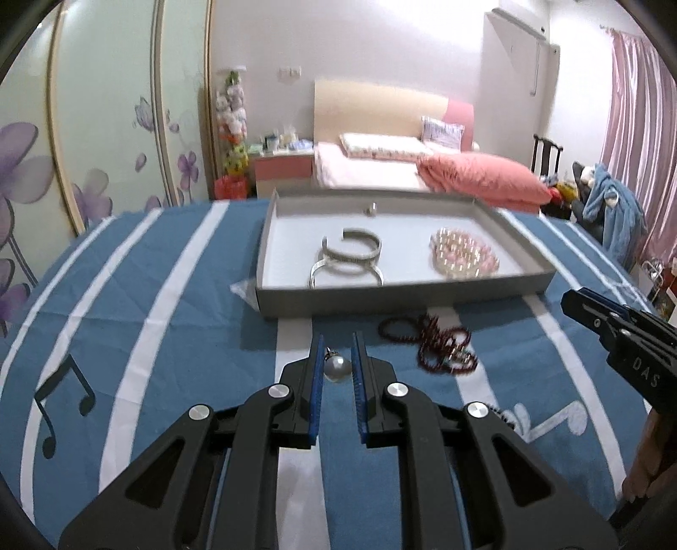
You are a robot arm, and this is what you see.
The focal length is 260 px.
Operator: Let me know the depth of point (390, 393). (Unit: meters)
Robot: The depth is 0.072 meters.
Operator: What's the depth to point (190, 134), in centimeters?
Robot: It's roughly 141.4 centimeters from the lens.
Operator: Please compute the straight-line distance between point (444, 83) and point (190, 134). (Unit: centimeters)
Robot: Estimated: 213.9 centimeters.
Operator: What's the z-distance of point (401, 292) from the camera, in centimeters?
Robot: Point (401, 292) sits about 20.3 centimeters away.
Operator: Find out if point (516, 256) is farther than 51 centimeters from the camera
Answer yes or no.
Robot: no
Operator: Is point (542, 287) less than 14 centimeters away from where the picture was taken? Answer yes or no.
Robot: no
